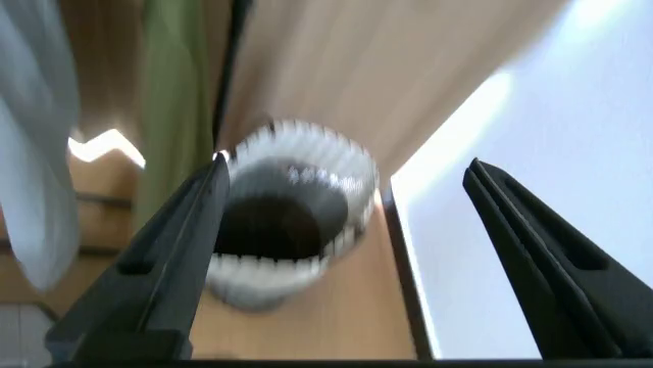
Judging by eye, pixel (568, 94) is 31 inches from the camera.
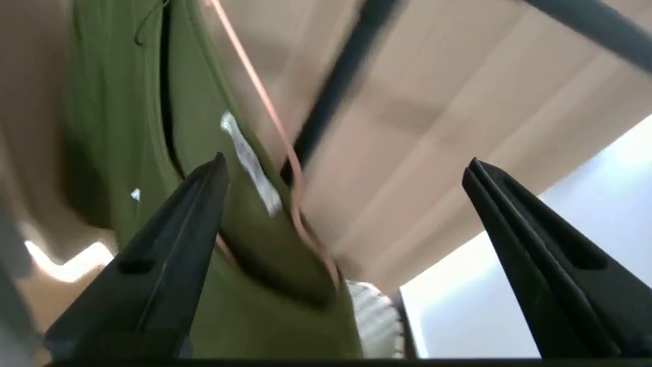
Judging by eye, pixel (390, 69) is 25 inches from the camera.
